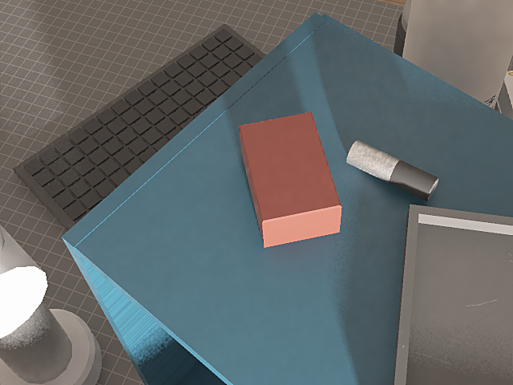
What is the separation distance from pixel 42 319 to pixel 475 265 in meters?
0.341

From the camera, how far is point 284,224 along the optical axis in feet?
1.230

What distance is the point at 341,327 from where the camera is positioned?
0.366 metres

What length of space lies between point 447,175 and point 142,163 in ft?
1.400

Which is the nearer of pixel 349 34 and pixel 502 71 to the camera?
pixel 349 34

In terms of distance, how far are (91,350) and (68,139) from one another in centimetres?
25.3

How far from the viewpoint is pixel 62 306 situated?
2.305 feet

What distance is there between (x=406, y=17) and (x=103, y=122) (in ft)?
1.108

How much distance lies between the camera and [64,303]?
27.73 inches

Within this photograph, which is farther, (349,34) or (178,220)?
(349,34)

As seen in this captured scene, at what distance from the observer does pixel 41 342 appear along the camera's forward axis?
57.5 centimetres

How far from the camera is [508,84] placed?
0.776m

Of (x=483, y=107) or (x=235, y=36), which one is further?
(x=235, y=36)

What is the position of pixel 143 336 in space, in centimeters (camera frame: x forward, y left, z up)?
(53.4, 8.3, -10.5)

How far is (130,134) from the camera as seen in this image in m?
0.789

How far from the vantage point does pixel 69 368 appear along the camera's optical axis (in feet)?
2.075

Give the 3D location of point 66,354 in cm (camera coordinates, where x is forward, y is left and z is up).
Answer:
(62.4, 16.2, -13.7)
